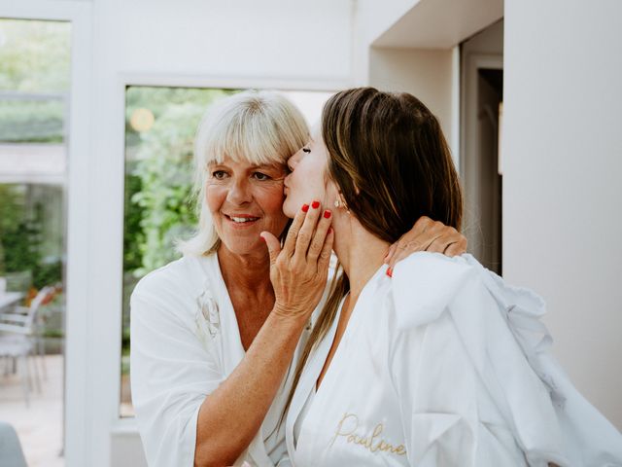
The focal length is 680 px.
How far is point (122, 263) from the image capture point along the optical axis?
3.51 metres

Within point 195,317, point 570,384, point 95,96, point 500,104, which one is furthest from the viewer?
point 95,96

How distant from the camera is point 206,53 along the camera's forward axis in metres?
3.42

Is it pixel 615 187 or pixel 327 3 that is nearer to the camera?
pixel 615 187

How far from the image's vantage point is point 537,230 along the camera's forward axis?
5.35ft

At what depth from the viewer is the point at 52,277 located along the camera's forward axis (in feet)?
15.6

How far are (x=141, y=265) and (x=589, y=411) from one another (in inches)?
111

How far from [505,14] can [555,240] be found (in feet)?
2.12

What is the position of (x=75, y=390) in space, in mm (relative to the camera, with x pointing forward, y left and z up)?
(3475, 1204, -802)

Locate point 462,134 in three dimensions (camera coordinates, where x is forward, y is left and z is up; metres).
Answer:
(3.17, -0.70, 0.46)

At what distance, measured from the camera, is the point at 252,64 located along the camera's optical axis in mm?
3455

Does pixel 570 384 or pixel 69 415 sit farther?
pixel 69 415

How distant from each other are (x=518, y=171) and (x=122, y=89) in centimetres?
232

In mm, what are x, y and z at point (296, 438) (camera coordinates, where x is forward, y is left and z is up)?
(1419, 29, -427)

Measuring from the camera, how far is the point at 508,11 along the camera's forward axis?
1779 mm

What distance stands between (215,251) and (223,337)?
0.26m

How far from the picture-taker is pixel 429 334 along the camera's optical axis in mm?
1059

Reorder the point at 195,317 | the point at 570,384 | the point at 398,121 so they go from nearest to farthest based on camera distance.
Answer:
1. the point at 570,384
2. the point at 398,121
3. the point at 195,317

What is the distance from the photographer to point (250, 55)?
136 inches

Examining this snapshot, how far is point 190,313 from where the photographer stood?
1604 millimetres

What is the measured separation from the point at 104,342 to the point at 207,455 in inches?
86.9

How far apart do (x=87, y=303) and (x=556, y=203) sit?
2.60 m

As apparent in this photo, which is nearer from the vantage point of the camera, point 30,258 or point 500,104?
point 500,104
